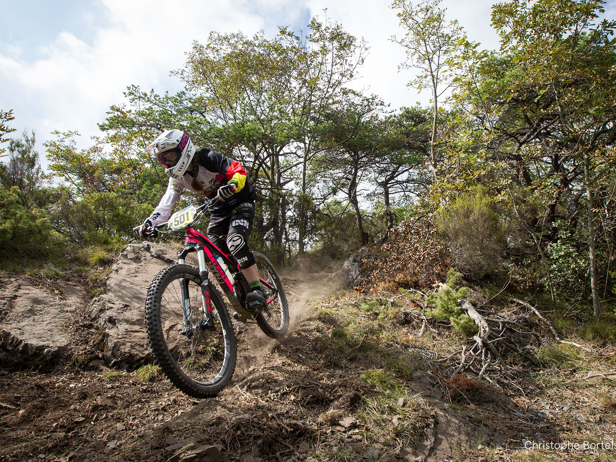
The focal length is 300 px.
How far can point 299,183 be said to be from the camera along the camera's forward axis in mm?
14677

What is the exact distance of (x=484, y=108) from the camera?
6309 mm

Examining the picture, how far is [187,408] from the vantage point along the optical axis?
2.31 m

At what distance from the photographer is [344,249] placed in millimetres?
13116

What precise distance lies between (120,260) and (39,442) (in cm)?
291

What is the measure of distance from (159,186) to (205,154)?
8168 millimetres

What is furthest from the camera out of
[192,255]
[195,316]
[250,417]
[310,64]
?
[310,64]

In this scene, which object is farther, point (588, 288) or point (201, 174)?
point (588, 288)

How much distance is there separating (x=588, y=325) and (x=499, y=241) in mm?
1838

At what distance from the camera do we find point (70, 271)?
14.5 ft

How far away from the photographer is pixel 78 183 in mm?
9636

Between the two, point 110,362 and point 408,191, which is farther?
point 408,191

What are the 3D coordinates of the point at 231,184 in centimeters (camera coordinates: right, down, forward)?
(-67, -41, 273)

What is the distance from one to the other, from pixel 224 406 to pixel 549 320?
5561 mm

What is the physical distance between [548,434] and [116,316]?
4060mm

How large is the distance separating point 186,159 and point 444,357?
358cm

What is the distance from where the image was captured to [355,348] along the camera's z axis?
137 inches

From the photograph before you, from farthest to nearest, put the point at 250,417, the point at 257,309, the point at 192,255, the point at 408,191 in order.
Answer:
the point at 408,191
the point at 192,255
the point at 257,309
the point at 250,417

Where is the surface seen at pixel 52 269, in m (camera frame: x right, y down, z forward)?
(-3.32, 0.51, 4.12)

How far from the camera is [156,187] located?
33.6 feet

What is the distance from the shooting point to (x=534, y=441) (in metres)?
2.38

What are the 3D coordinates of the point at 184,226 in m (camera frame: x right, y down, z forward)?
(-1.06, -0.04, 2.69)
